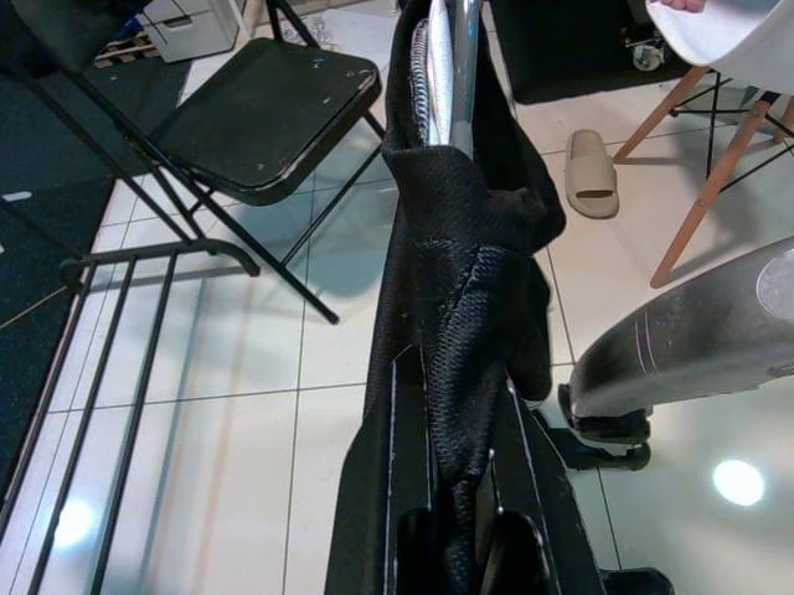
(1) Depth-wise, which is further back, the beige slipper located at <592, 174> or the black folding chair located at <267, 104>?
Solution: The beige slipper.
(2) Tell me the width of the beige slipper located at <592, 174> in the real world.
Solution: 10.9 cm.
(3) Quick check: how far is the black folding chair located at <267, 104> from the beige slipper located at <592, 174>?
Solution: 71.0 cm.
